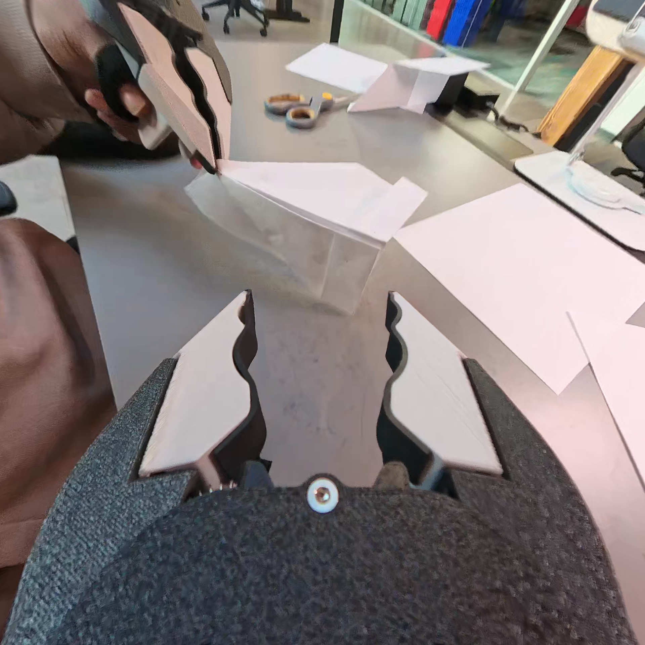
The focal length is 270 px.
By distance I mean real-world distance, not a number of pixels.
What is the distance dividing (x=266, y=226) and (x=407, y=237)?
0.578 ft

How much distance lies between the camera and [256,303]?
0.758 feet

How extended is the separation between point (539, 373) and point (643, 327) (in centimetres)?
16.5

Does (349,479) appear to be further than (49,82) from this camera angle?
No

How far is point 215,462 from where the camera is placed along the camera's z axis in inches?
2.46

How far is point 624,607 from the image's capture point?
0.498ft

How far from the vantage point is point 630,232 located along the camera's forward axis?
14.99 inches

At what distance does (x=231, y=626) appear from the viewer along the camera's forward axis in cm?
3.8

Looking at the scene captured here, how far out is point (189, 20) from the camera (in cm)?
20.1

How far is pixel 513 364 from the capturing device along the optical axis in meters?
0.236

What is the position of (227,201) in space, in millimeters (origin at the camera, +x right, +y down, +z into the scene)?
(-71, -90, 202)

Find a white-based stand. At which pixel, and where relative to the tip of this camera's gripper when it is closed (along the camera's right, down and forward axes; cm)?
[593,188], offset (42.9, -19.8, 27.6)

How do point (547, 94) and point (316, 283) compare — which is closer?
point (316, 283)

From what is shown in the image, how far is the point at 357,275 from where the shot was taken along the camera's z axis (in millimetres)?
196

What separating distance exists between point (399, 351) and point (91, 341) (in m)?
0.249

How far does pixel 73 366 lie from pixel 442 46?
559.5cm

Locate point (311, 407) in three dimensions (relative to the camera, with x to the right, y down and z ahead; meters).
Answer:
(-0.008, 0.060, 0.191)

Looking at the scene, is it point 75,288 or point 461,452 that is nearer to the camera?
point 461,452
